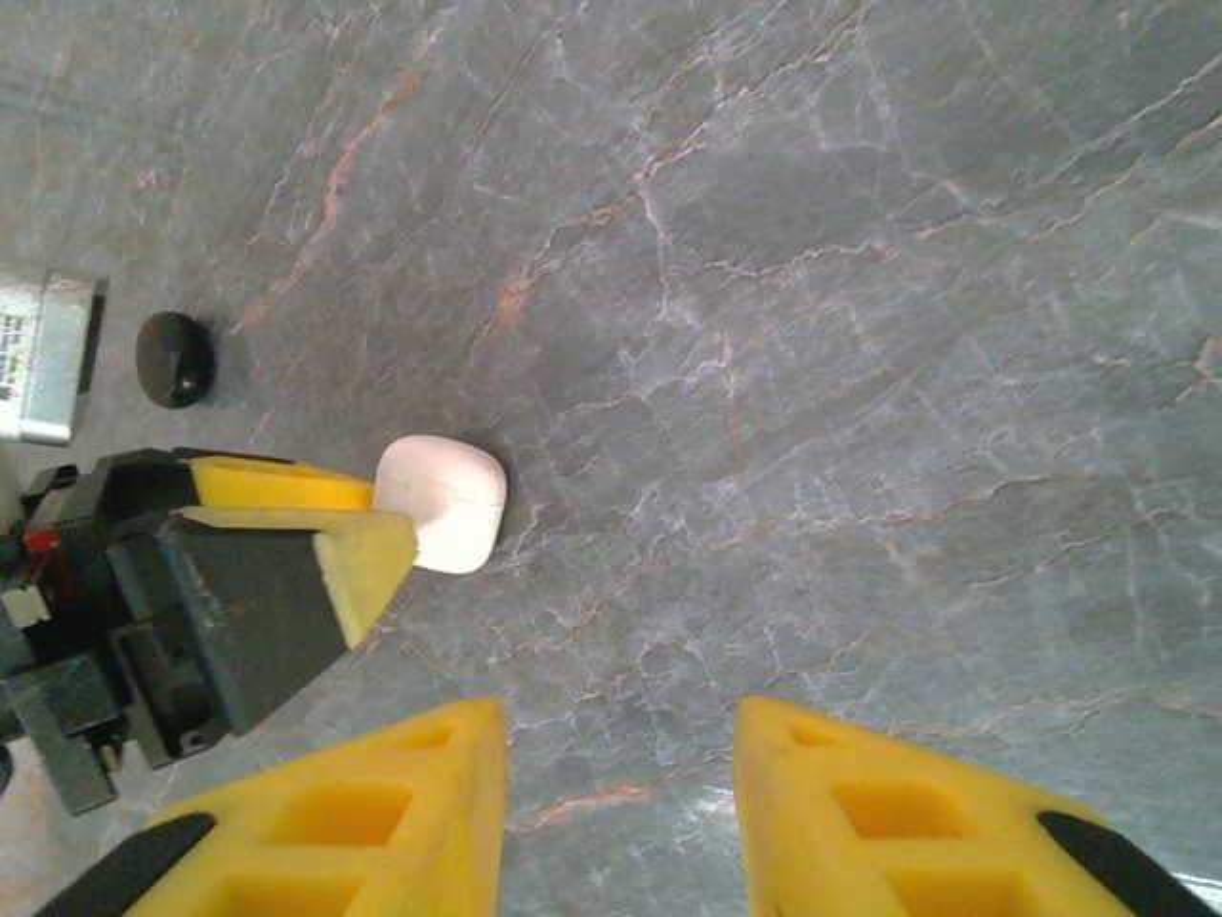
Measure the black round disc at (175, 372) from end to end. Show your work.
Real span ~ 4.7 cm
Edge pixels: (175, 312), (175, 407)
Apparent span = 407 - 312 = 95 px
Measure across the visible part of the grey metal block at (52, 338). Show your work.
Real span ~ 4.3 cm
Edge pixels: (52, 272), (52, 446)
Apparent span = 446 - 272 = 174 px
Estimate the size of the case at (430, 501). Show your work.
Real span ~ 4.6 cm
Edge pixels: (374, 487), (502, 519)
Apparent span = sqrt((502 - 374)**2 + (519 - 487)**2) = 132 px
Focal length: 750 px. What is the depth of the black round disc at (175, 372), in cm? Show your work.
Depth = focal length * real span / apparent span = 750 * 4.7 / 95 = 37.1 cm
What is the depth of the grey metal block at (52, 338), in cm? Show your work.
Depth = focal length * real span / apparent span = 750 * 4.3 / 174 = 18.5 cm
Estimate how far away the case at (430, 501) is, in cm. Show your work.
Depth = focal length * real span / apparent span = 750 * 4.6 / 132 = 26.1 cm
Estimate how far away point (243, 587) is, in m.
0.19
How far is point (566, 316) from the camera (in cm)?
24.4
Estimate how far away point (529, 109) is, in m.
0.25
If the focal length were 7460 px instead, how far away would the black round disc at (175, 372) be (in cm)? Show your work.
Depth = focal length * real span / apparent span = 7460 * 4.7 / 95 = 369.1 cm
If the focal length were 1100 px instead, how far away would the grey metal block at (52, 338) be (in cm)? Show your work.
Depth = focal length * real span / apparent span = 1100 * 4.3 / 174 = 27.2 cm
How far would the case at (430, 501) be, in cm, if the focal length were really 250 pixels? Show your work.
Depth = focal length * real span / apparent span = 250 * 4.6 / 132 = 8.7 cm
